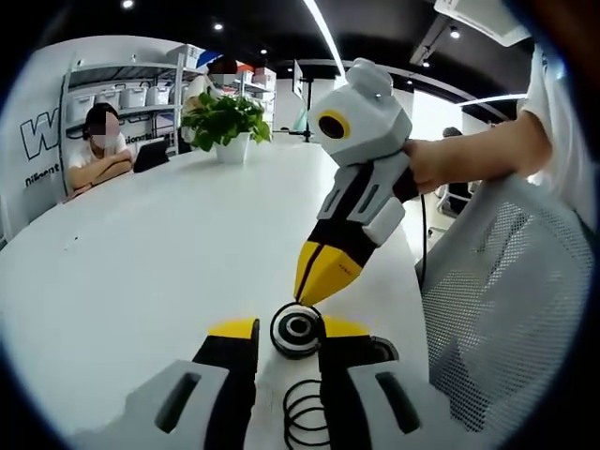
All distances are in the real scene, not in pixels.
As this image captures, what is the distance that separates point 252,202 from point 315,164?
0.48 metres

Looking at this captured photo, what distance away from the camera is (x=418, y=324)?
0.523ft

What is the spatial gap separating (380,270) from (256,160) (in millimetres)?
708

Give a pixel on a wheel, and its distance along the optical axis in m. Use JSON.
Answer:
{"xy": [297, 330], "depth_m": 0.141}

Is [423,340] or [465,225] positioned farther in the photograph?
[465,225]

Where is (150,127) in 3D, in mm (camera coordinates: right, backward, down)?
(-2052, -1991, -1424)

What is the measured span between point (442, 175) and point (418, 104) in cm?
604.9

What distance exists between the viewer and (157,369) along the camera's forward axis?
0.330 ft

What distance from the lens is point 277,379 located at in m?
0.12

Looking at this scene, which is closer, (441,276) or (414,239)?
(441,276)

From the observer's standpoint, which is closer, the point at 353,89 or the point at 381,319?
the point at 353,89

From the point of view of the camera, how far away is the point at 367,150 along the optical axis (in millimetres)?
141

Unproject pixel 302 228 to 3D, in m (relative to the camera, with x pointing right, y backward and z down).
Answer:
(0.012, -0.321, 0.001)

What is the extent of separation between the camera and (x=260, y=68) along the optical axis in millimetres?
3581

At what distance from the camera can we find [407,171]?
0.411 ft

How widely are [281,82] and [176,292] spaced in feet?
20.34

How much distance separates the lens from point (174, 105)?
1.73m

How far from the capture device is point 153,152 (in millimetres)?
725
